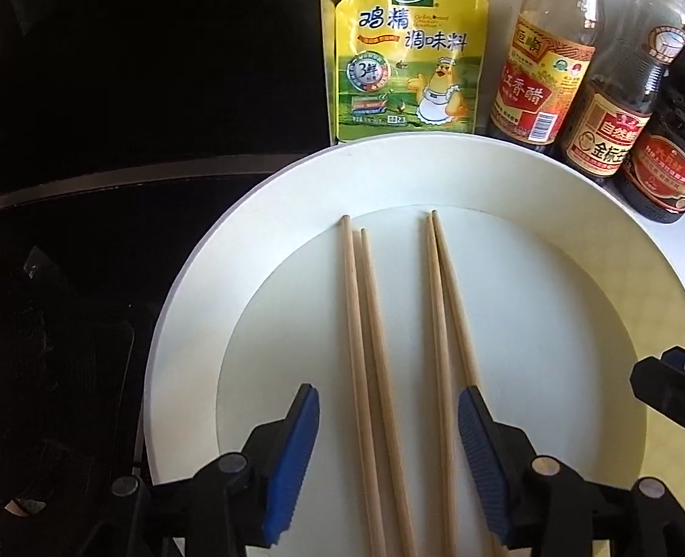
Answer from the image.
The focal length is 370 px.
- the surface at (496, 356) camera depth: 0.19 m
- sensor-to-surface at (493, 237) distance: 0.23 m
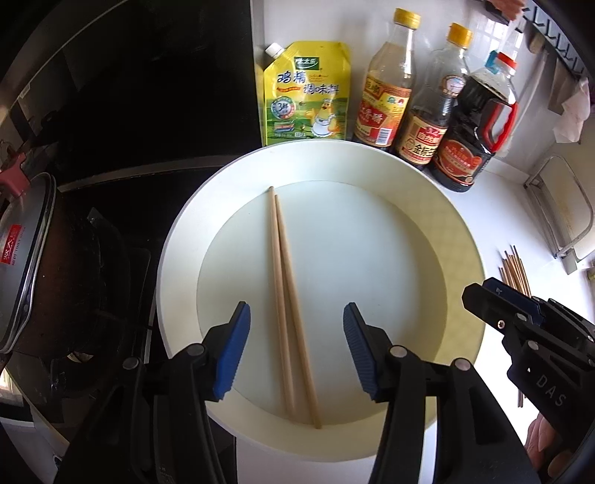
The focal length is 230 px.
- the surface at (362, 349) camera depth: 0.08 m
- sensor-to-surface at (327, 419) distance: 0.15 m
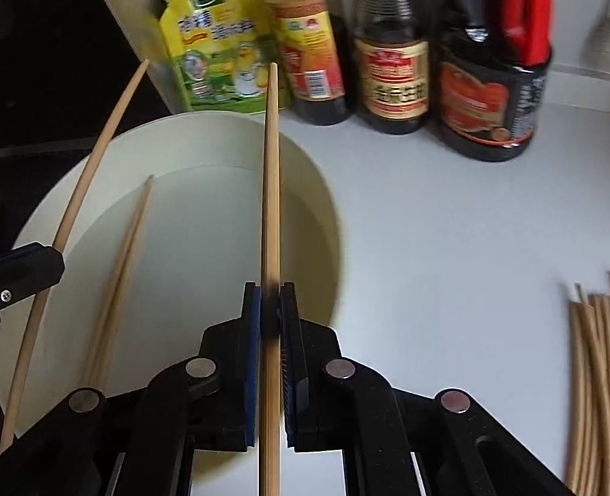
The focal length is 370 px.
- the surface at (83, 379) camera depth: 0.24 m
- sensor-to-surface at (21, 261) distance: 0.12 m
